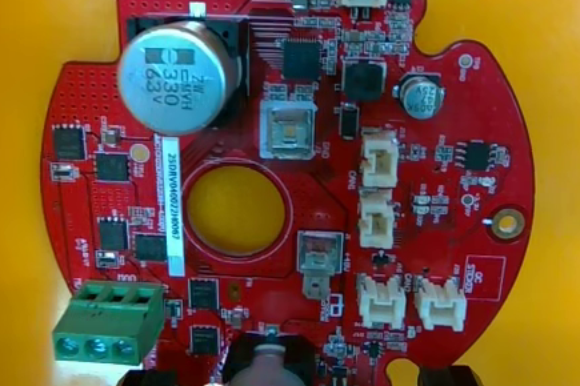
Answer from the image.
What's the straight distance from the green terminal block seen at (110, 324) over to the round red circuit board seen at (284, 191)? A rough figure will do.
=> 4 centimetres.
will need to grip the green terminal block, how wide is it
A rough figure will do.
=> 2 centimetres.
Say the depth of the round red circuit board. A rough figure will do.
=> 10 centimetres.
What's the z-distance of the green terminal block from the camera? A rough figure will do.
=> 9 centimetres.
